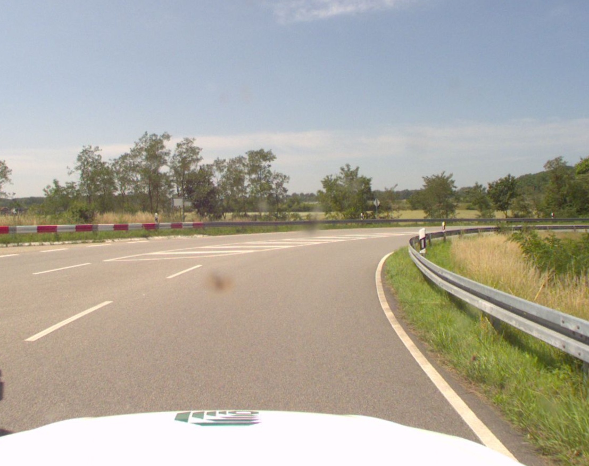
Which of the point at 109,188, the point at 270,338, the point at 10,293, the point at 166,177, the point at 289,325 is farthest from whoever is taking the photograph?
the point at 166,177

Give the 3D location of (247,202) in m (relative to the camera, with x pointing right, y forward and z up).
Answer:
(-4.36, 44.05, 2.55)

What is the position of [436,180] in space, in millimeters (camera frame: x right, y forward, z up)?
(14774, 59750, 5673)

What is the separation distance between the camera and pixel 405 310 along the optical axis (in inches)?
338

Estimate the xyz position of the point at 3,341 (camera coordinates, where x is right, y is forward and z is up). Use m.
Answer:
(-3.43, 5.62, -1.26)

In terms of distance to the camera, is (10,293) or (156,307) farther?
(10,293)

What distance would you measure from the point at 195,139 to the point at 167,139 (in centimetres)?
232

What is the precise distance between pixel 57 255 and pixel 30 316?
10.3 m

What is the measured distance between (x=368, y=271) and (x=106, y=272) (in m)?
7.34

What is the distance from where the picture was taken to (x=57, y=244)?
22451 millimetres

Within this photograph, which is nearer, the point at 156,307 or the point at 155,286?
the point at 156,307

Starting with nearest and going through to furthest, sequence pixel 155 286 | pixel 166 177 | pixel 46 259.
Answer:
pixel 155 286 → pixel 46 259 → pixel 166 177

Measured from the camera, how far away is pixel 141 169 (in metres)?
42.4

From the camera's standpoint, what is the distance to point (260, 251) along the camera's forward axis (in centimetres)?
2143

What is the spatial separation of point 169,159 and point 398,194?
2773 centimetres

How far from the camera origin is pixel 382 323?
7819mm

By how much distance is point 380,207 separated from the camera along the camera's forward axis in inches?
2374

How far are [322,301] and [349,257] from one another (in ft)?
34.8

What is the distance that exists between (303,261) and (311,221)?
23733mm

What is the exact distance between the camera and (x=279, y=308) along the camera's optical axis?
349 inches

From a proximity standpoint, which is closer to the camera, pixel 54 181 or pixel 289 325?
pixel 289 325

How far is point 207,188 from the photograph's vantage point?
42.4m

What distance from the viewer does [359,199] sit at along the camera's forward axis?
2264 inches
